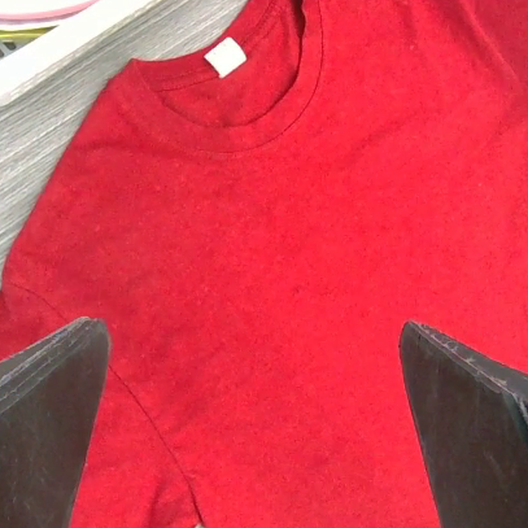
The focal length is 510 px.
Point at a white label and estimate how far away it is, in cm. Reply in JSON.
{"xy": [227, 57], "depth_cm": 38.2}
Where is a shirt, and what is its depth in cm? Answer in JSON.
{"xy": [395, 168], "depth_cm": 42.0}
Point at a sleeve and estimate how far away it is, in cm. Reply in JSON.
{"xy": [520, 0], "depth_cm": 48.6}
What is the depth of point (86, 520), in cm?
31.8
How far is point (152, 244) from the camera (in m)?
0.35
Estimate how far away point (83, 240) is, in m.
0.34
